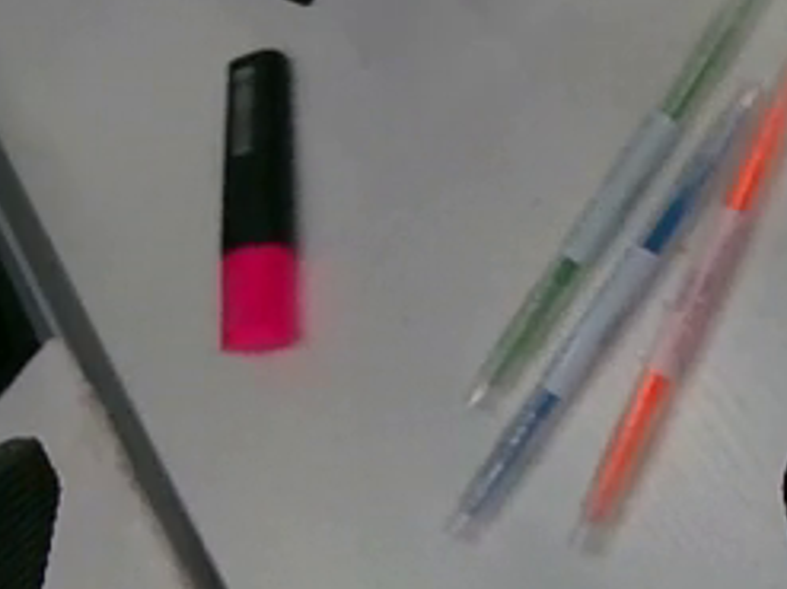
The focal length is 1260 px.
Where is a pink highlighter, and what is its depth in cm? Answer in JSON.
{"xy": [259, 202], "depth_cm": 41.1}
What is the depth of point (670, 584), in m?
0.328
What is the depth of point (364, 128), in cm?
41.2
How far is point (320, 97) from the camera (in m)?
0.424
